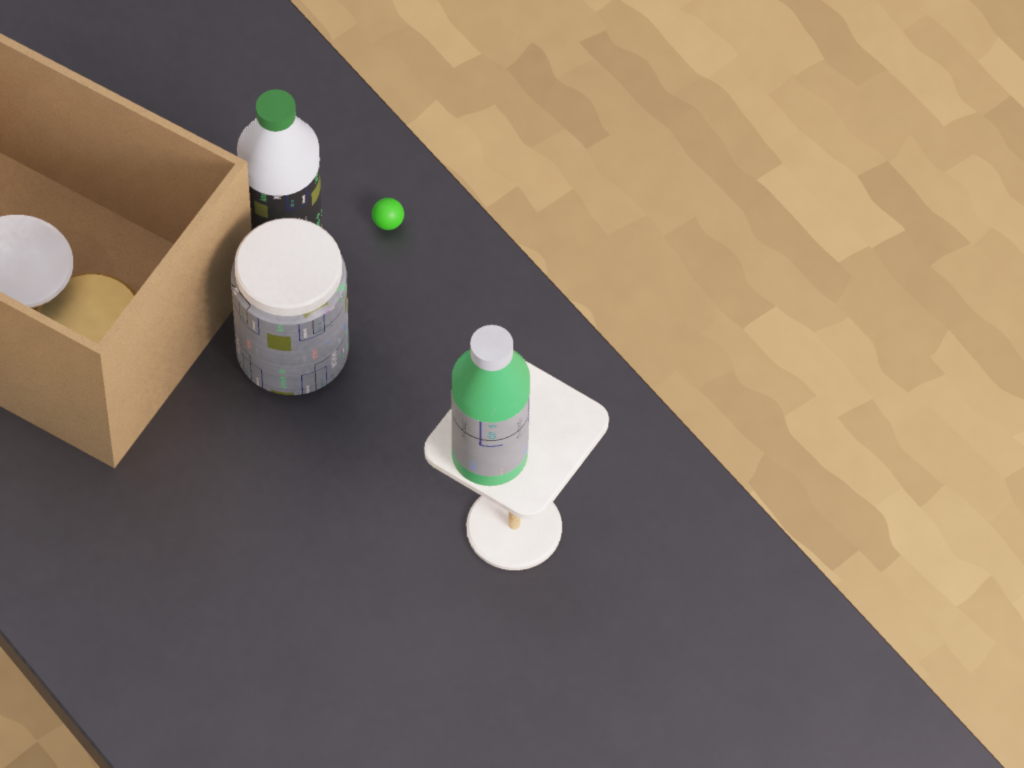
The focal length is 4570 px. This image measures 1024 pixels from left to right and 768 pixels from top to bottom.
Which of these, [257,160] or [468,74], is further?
[468,74]

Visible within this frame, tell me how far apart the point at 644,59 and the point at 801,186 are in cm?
21.4

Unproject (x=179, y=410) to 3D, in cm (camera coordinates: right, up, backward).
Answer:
(-25.8, -2.1, -354.9)

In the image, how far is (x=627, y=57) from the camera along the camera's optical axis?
15.012ft

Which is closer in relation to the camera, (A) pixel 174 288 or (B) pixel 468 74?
(A) pixel 174 288

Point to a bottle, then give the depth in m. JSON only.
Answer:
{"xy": [490, 409], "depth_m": 3.255}

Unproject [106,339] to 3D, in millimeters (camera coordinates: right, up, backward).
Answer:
(-300, 33, -3383)

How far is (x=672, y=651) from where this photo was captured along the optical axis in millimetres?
3447

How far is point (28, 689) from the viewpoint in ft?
13.798

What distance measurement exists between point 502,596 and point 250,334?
0.278 meters

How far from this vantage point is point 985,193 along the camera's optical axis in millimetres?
4498

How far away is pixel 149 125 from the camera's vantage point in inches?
137.44

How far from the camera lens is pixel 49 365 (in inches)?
135.46

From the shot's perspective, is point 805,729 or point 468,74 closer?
point 805,729

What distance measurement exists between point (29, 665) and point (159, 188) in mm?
396

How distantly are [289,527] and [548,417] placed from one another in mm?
245

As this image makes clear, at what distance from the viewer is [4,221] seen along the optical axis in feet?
11.701

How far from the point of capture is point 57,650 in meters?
3.441
